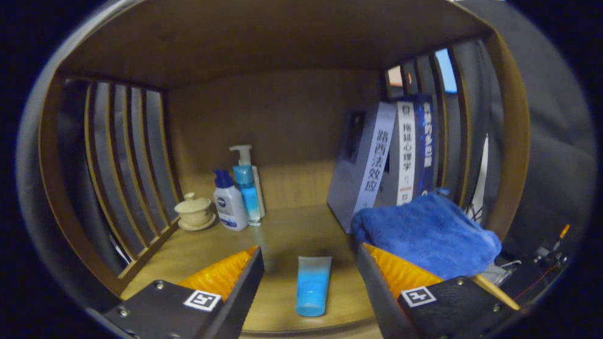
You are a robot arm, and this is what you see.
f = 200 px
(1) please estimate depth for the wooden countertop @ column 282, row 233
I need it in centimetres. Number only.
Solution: 35.6
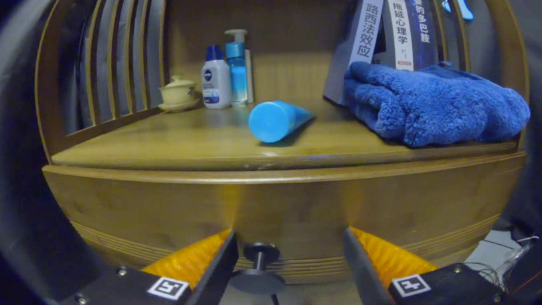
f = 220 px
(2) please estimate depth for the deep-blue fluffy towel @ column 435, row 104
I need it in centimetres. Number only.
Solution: 11.1
